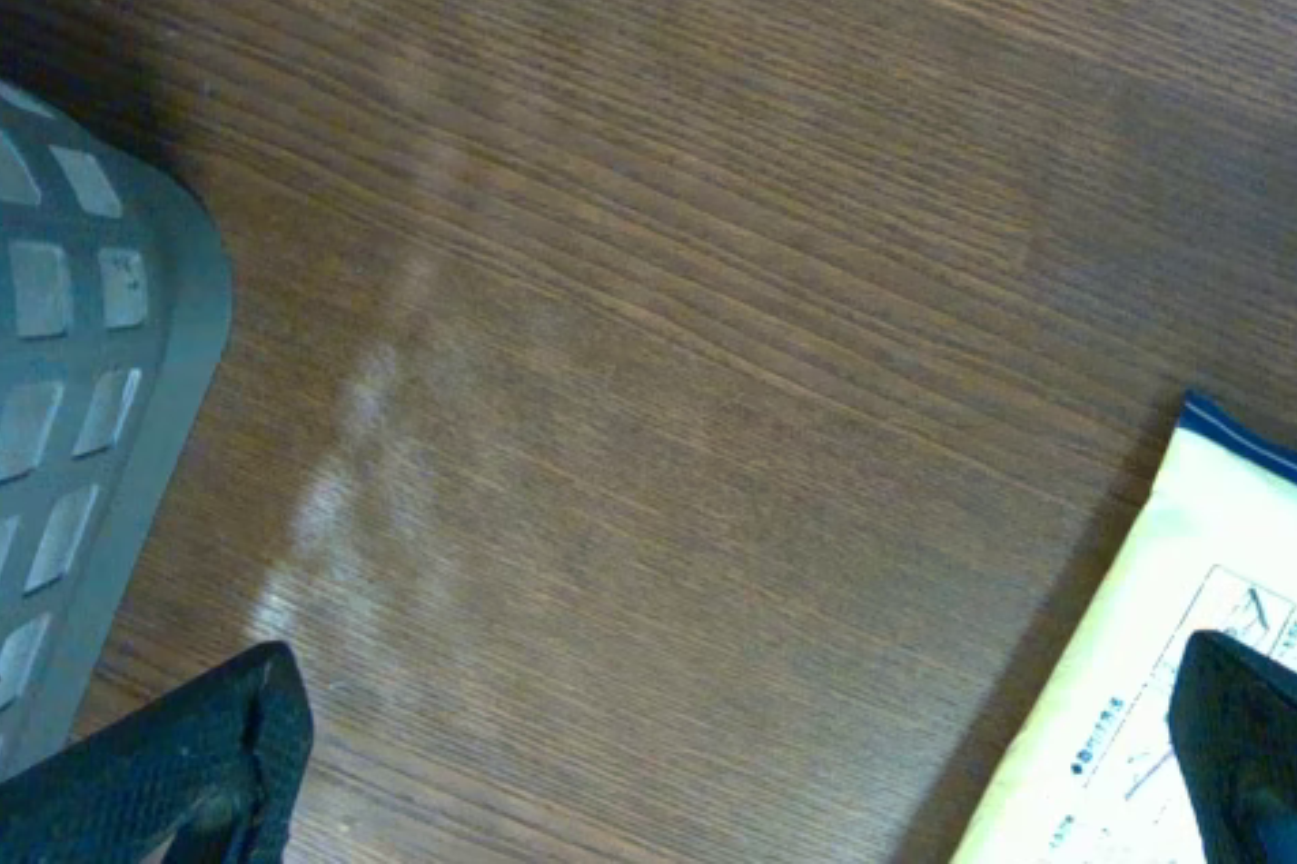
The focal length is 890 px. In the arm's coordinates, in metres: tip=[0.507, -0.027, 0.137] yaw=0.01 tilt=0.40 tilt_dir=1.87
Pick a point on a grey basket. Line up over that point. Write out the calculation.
Grey basket: at (50, 265)
Where the gripper would land: (804, 462)
Offset right in the picture ~ -0.150 m
Offset up in the picture ~ 0.047 m
Picture right, in the arm's axes = (cos(yaw), sin(yaw)) = (cos(0.01), sin(0.01)) = (1.000, 0.010)
Picture up, in the arm's axes = (-sin(yaw), cos(yaw)) = (-0.010, 1.000)
Move = offset right * picture right + offset up * picture up = -0.150 * (1.000, 0.010) + 0.047 * (-0.010, 1.000) = (-0.150, 0.045) m
Target = tip + move = (0.507, -0.027) + (-0.150, 0.045) = (0.357, 0.018) m
Distance to move = sqrt((-0.150)**2 + 0.045**2) = 0.157 m
Lined up before the move (within 0.02 m)? 0.157 >= 0.02, so no
